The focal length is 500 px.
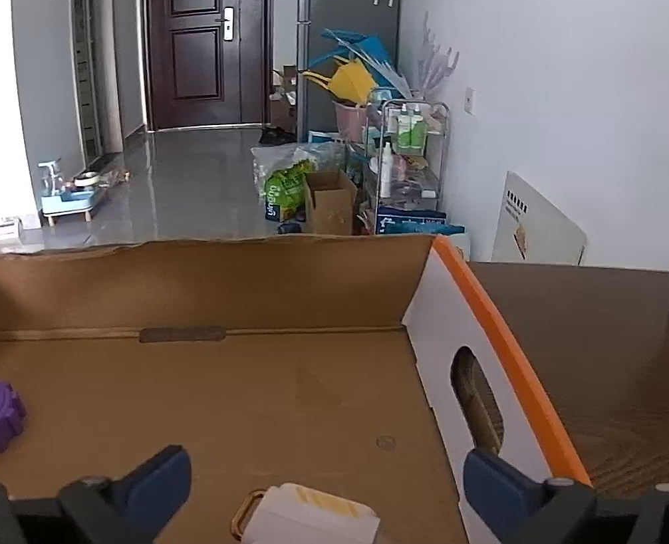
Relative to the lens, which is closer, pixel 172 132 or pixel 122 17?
pixel 122 17

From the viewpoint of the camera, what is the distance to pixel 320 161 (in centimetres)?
247.3

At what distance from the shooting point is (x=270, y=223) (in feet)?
7.909

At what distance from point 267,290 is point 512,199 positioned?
1.092 metres

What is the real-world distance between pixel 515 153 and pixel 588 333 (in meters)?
1.032

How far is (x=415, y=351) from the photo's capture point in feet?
0.980

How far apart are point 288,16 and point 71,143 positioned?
86.90 inches

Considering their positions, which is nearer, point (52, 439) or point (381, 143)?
point (52, 439)

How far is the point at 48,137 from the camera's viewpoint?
2.464 metres

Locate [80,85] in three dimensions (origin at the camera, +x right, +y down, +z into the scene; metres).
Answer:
(-1.698, -1.319, 2.882)

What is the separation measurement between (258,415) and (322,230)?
184.9 centimetres

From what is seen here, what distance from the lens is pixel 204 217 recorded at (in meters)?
2.534

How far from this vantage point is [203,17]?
3.872 m

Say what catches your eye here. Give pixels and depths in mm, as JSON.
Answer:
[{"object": "dark brown door", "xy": [205, 17], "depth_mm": 3873}, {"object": "white plug adapter", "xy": [311, 536], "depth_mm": 146}]

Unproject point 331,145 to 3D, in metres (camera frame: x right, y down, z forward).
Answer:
(-0.015, -0.655, 2.501)

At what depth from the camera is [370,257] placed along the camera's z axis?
298 mm

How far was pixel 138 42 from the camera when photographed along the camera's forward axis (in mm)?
3860

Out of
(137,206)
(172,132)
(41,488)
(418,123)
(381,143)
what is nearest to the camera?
(41,488)
